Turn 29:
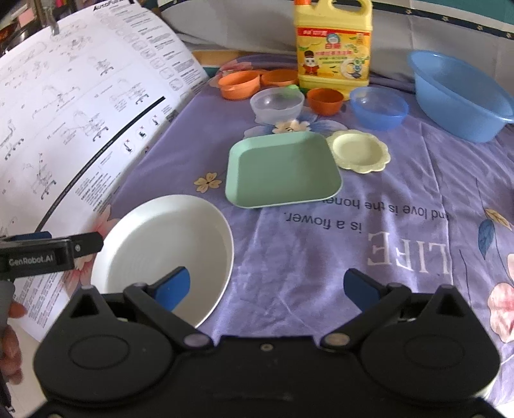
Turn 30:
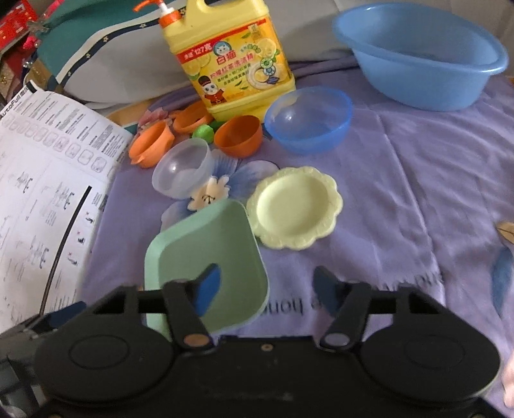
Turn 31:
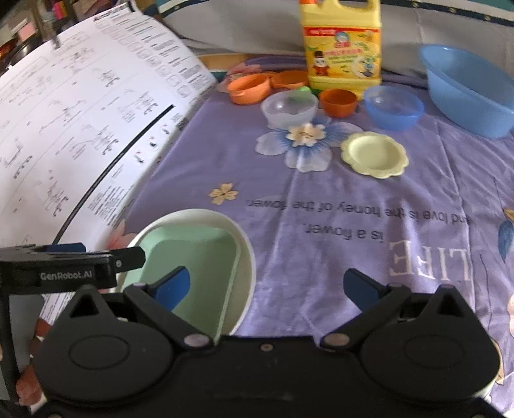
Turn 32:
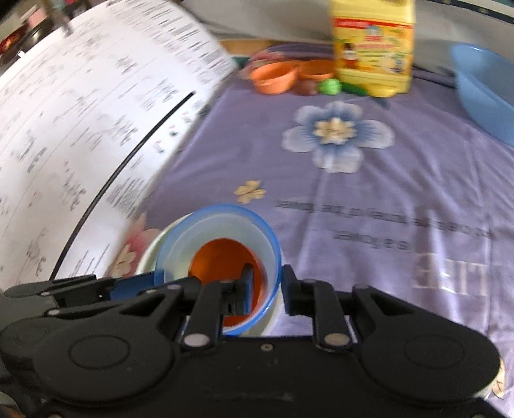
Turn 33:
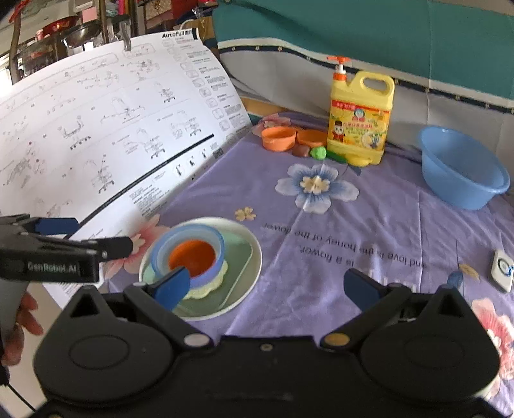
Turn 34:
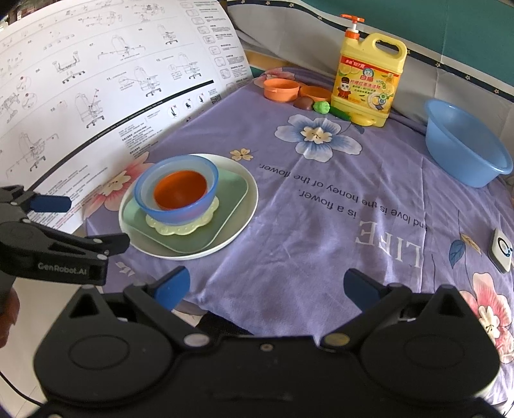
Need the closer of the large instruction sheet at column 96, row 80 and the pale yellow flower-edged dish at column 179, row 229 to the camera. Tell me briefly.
That's the pale yellow flower-edged dish.
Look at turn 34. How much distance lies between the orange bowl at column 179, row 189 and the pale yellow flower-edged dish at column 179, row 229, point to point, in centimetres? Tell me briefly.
It's about 4.9 centimetres.
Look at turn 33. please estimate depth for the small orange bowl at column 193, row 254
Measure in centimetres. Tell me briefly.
About 31.2 centimetres.
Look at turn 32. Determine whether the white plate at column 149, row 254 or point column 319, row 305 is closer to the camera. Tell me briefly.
point column 319, row 305
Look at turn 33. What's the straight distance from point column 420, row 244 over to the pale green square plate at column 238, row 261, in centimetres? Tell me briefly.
It's about 31.0 centimetres.
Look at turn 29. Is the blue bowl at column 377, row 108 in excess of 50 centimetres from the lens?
no
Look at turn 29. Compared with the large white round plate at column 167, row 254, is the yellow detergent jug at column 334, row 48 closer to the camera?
no
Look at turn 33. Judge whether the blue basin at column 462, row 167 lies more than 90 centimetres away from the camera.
no
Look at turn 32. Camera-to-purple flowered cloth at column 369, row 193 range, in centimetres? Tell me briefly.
26.9 centimetres.
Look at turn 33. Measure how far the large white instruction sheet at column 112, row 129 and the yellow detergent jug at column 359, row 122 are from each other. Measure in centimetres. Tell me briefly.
Just about 56.8 centimetres.
